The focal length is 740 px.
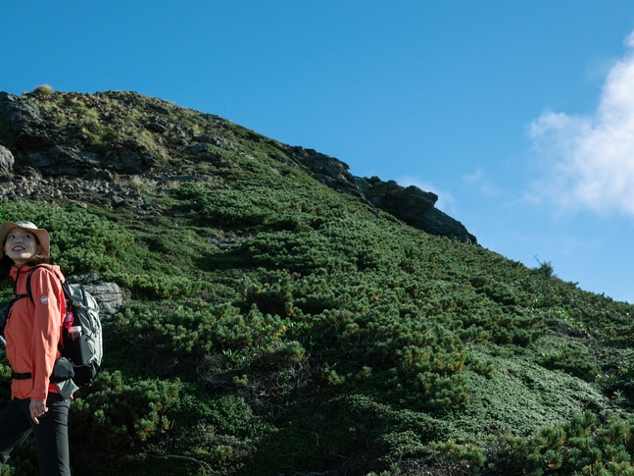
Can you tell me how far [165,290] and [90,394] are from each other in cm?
452

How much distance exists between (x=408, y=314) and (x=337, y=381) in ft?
11.0

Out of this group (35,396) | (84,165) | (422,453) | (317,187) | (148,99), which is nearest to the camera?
(35,396)

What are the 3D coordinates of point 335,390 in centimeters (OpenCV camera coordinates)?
(19, 167, 815)

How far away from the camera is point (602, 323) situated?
14.4 meters

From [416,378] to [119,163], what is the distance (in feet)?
59.4

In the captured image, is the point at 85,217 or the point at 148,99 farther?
the point at 148,99

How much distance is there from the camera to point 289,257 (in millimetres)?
15402

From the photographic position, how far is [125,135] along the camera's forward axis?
84.5ft

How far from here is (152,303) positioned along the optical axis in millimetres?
10749

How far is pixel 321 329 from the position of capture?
9.90 m

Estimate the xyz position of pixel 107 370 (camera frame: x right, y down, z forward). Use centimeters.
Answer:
(-236, 149, 805)

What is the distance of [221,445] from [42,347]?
96.4 inches

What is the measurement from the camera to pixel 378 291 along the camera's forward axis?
41.0 feet

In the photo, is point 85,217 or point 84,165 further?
point 84,165

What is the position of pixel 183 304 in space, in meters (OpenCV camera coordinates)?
(-1.95, 0.97, 10.61)

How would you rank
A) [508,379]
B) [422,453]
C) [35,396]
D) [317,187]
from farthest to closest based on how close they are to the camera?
[317,187] > [508,379] > [422,453] > [35,396]

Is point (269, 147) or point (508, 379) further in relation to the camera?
point (269, 147)

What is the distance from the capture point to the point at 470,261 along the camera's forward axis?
64.6 feet

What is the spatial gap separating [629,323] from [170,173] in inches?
588

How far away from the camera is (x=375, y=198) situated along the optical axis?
33717 millimetres

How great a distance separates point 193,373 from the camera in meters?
8.24

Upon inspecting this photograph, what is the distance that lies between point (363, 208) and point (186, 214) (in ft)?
28.6
